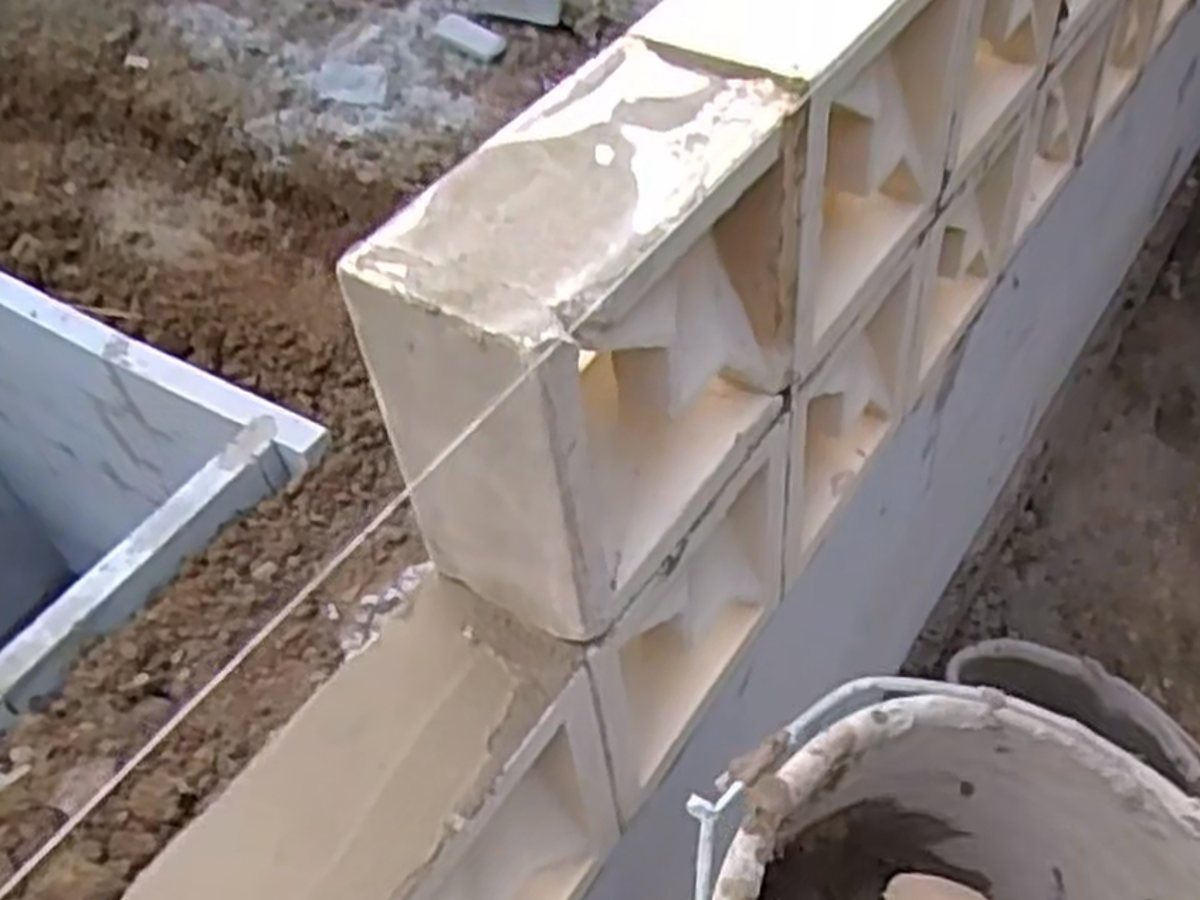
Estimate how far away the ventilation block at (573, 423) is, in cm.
52.4
